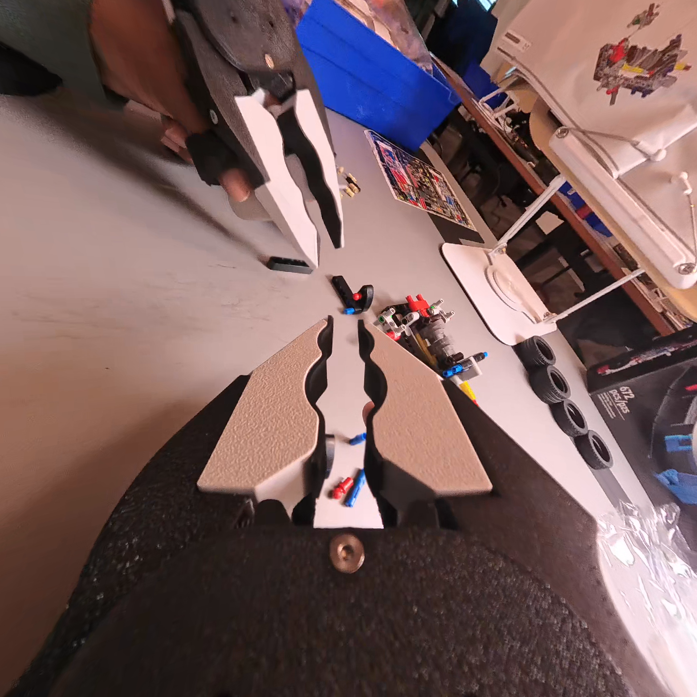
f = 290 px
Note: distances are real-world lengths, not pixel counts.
The distance of pixel (371, 26) from pixel (607, 93) is about 308 millimeters.
The distance of pixel (534, 66) from pixel (15, 516) is about 557 millimeters.
The distance of pixel (200, 1) from pixel (180, 126) is about 72 millimeters.
Relative to the camera, pixel (200, 1) sits at a depth of 134 millimeters.
The image puts pixel (371, 26) at a depth of 397 millimeters.
